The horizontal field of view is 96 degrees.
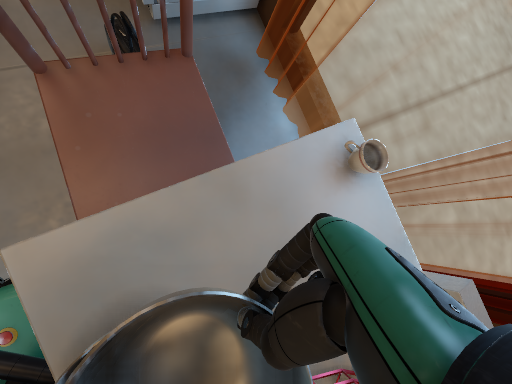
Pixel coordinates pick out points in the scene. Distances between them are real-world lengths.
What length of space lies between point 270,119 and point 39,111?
102.5 centimetres

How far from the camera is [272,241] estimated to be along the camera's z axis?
38.3 centimetres

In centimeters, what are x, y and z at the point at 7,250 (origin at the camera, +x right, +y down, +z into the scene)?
(-29.8, 7.0, 27.6)

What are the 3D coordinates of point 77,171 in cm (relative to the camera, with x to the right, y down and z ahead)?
(-43.7, -5.0, 56.2)

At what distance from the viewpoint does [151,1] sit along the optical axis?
1027 mm

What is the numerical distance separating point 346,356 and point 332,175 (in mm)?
318

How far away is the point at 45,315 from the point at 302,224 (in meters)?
0.372

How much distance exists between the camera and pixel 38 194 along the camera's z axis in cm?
89.9

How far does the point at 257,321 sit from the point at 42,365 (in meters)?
0.635

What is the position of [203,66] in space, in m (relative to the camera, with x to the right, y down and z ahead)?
(-0.273, -0.653, 1.196)

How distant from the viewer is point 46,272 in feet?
0.933

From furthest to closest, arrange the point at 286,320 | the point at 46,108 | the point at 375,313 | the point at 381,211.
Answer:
the point at 46,108, the point at 381,211, the point at 286,320, the point at 375,313

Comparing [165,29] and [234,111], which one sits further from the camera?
[234,111]

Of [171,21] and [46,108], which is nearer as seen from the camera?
[46,108]

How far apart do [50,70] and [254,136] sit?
2.714 feet

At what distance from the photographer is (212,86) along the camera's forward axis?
1195mm

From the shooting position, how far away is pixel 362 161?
1.335 feet

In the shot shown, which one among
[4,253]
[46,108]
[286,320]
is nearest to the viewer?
[286,320]

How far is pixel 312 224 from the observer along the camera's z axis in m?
0.140

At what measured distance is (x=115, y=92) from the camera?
0.616 metres

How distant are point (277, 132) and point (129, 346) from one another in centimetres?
121.3

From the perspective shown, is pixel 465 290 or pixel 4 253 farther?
pixel 465 290

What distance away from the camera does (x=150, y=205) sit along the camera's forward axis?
33.3cm
